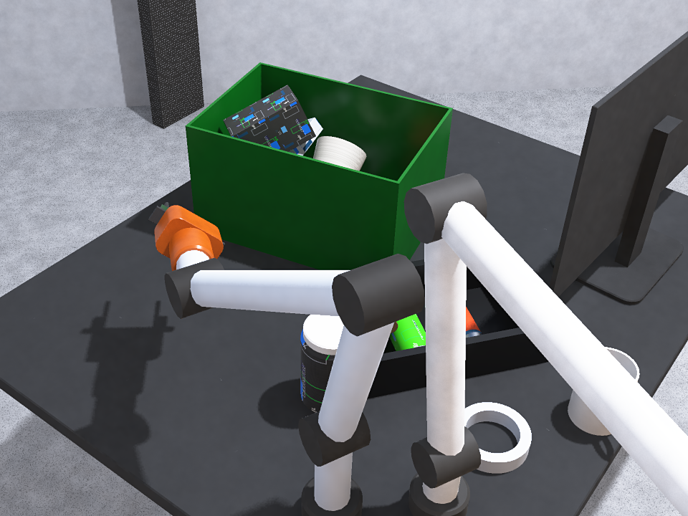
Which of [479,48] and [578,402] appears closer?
[578,402]

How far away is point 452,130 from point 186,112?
1.736 meters

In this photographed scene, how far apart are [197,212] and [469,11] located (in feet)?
7.090

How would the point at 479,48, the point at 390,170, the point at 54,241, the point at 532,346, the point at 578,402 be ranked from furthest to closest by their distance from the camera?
the point at 479,48 > the point at 54,241 > the point at 390,170 > the point at 532,346 > the point at 578,402

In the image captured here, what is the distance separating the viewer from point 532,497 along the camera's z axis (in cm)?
115.2

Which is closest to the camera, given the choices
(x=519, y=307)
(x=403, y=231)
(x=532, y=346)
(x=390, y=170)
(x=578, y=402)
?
(x=519, y=307)

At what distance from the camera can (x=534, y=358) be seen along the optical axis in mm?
1331

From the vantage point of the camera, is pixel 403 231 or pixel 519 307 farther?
pixel 403 231

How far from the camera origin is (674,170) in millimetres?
1598

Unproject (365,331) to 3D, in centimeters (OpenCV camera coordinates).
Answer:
(2.0, 6.6, 78.3)

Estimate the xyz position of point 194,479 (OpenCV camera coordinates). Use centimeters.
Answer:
(-19.9, 29.6, 115.7)

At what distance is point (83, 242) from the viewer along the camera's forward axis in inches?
108.45

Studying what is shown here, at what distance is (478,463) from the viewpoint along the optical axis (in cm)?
106.3

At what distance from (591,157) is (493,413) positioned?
38.5 cm

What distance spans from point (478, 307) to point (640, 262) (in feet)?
1.059

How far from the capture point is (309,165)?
1377 millimetres

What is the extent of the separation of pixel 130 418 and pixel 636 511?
132.4cm

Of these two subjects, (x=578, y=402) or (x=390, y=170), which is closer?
(x=578, y=402)

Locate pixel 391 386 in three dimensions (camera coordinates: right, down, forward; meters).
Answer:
(0.070, 0.189, 1.275)

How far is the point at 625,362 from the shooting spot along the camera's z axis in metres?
1.230

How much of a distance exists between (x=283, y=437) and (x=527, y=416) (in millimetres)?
355

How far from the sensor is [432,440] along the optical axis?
1041 millimetres

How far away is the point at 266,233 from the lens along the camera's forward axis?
150.5cm
